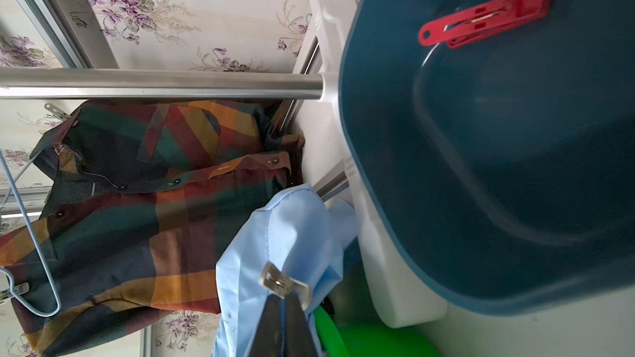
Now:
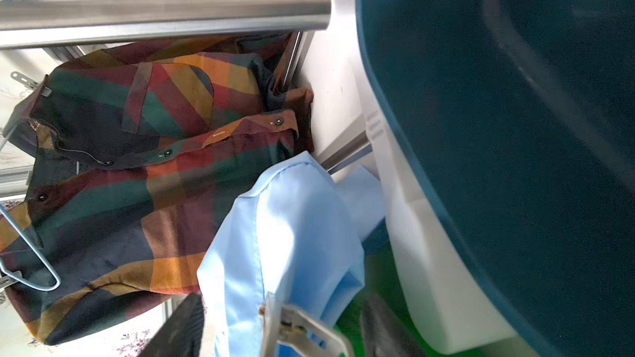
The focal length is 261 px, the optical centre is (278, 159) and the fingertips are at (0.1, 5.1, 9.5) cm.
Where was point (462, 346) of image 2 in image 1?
[406, 323]
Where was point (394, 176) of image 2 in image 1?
[363, 204]
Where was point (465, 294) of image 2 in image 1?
[408, 284]
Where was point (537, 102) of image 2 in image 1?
[444, 161]
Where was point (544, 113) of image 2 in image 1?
[447, 168]
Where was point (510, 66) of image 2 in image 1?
[428, 138]
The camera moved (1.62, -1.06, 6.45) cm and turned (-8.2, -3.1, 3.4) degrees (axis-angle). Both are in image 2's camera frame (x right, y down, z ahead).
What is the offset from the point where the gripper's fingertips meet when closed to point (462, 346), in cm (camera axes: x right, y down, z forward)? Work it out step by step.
Same point in image 1: (406, 323)
Lens distortion: small
With the camera's turn undone = (406, 323) rotated by (8.2, 3.1, -3.4) degrees = (422, 271)
Parallax in y = 271 - 346 = -75 px
Pixels from centre = 271 - 159 = 112 px
Depth = (focal length * move down - pixels from centre * move ahead) / parallax = (261 * (-1.06) - 112 * 6.45) / (-75) = (-276.66 - 722.4) / (-75) = -999.06 / (-75) = 13.3 cm
Right of the camera: about 9.4 cm
Down from the camera: about 8.9 cm
From the fingertips = (right, down, depth) - fingertips = (9.4, 8.9, 13.3) - (0.1, 5.1, 9.5) = (9.3, 3.8, 3.8) cm
Between the fingers? no
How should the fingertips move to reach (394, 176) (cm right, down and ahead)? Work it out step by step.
Same point in image 1: (363, 204)
Lens distortion: small, but non-square pixels can throw off triangulation
Estimated depth: about 14.6 cm
Right of the camera = (x - centre x) * depth / focal length = (394 - 278) * 14.6 / 261 = 6.5 cm
Down from the camera = (y - centre y) * depth / focal length = (176 - 159) * 14.6 / 261 = 1.0 cm
From the fingertips = (right, down, depth) - fingertips = (6.5, 1.0, 14.6) - (0.1, 5.1, 9.5) = (6.4, -4.1, 5.1) cm
Between the fingers? no
